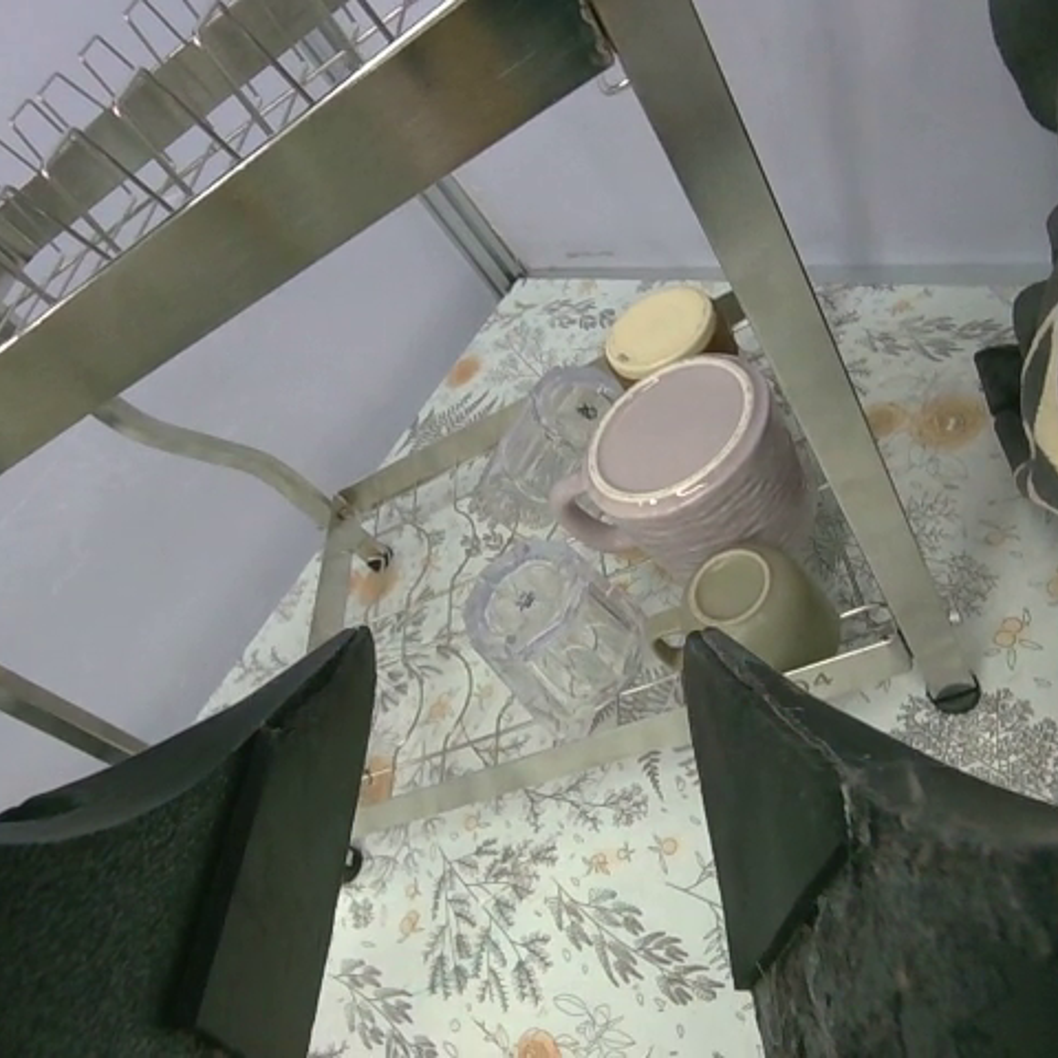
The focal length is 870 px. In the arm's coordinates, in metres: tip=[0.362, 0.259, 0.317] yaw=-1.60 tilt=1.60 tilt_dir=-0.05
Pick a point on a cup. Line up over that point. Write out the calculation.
Cup: pixel (750, 594)
Spot straight below the gripper: (952, 1021)
Error right in the image ≈ -0.015 m
Error up in the image ≈ 0.152 m
Image right, in the arm's axes = (cos(yaw), sin(yaw)) = (cos(-1.60), sin(-1.60)) = (-0.029, -1.000)
Image up, in the arm's axes = (-sin(yaw), cos(yaw)) = (1.000, -0.029)
Move = error right × image right + error up × image up = -0.015 × (-0.029, -1.000) + 0.152 × (1.000, -0.029) = (0.152, 0.011) m
Target = tip + move = (0.362, 0.259) + (0.152, 0.011) = (0.514, 0.270) m
Distance to move = √(0.152² + 0.011²) = 0.152 m
Lined up already (within 0.02 m)? 0.152 ≥ 0.02, so no
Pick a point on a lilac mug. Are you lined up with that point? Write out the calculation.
Lilac mug: pixel (691, 472)
Spot straight below the gripper: (952, 1021)
Error right in the image ≈ -0.022 m
Error up in the image ≈ 0.202 m
Image right, in the arm's axes = (cos(yaw), sin(yaw)) = (cos(-1.60), sin(-1.60)) = (-0.029, -1.000)
Image up, in the arm's axes = (-sin(yaw), cos(yaw)) = (1.000, -0.029)
Move = error right × image right + error up × image up = -0.022 × (-0.029, -1.000) + 0.202 × (1.000, -0.029) = (0.203, 0.016) m
Target = tip + move = (0.362, 0.259) + (0.203, 0.016) = (0.565, 0.275) m
Distance to move = √(0.203² + 0.016²) = 0.204 m
Lined up (within 0.02 m)? 0.204 ≥ 0.02, so no
